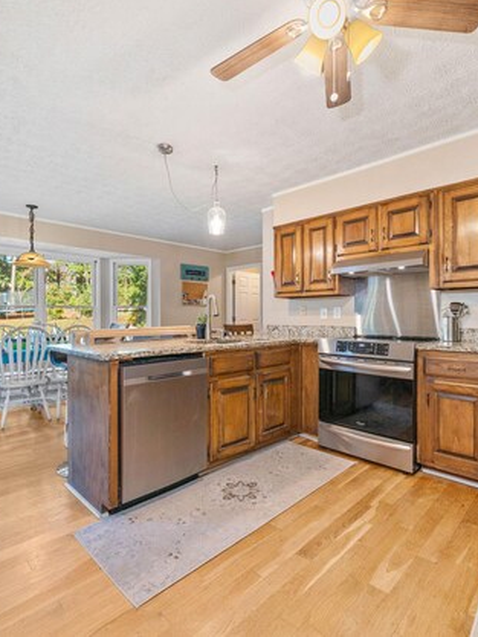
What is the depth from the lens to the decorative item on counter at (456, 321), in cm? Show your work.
Opposite edges: (459, 301), (449, 343)
Real size across the view ≈ 34.0 cm
Apparent size = sqrt((459 - 449)^2 + (343 - 301)^2) = 43 px
Focal length ≈ 360 px
Distance from the camera = focal length * real size / apparent size = 360 * 34.0 / 43 = 284.7 cm
